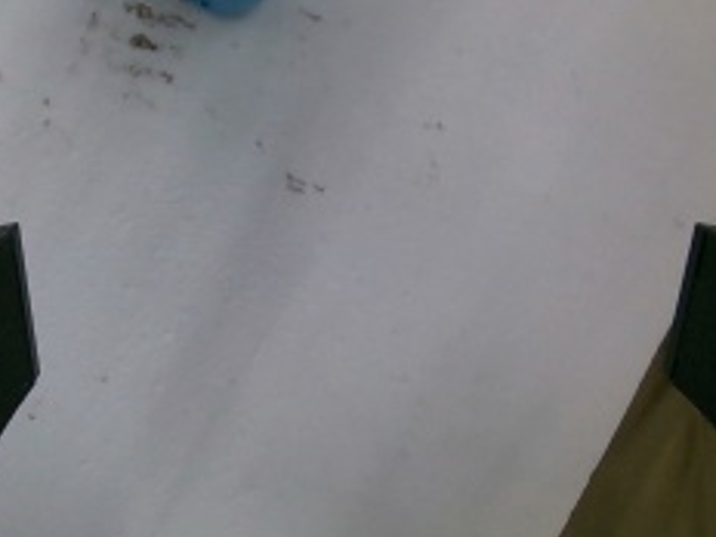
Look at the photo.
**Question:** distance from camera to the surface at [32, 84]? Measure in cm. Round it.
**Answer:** 25 cm

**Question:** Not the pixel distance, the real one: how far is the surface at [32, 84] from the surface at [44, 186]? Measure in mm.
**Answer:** 40 mm

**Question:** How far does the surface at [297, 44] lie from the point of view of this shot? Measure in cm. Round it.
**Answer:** 26 cm

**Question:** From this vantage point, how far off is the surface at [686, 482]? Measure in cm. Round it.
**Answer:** 42 cm

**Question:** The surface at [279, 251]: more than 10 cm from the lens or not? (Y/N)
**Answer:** Y

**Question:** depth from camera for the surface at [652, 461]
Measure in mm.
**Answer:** 423 mm

